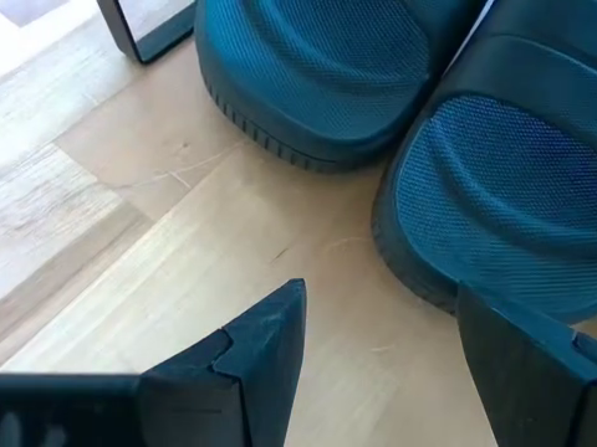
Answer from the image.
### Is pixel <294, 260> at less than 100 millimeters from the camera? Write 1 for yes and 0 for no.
0

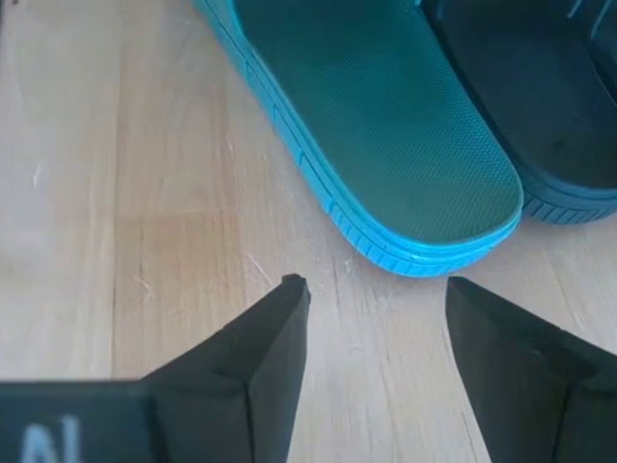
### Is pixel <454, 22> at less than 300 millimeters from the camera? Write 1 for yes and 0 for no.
1

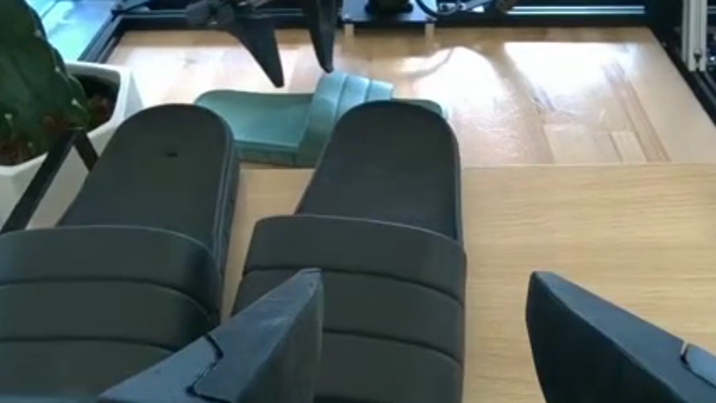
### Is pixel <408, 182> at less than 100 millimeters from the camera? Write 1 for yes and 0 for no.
0

